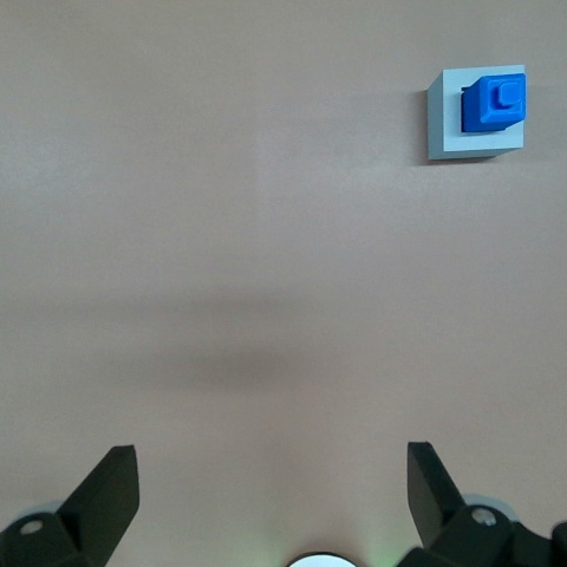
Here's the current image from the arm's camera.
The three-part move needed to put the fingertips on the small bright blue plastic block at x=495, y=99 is 201 millimeters right, 200 millimeters up and 333 millimeters forward.
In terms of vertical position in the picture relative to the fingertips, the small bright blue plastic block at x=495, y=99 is further up.
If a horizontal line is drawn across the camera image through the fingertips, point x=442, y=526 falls below it.
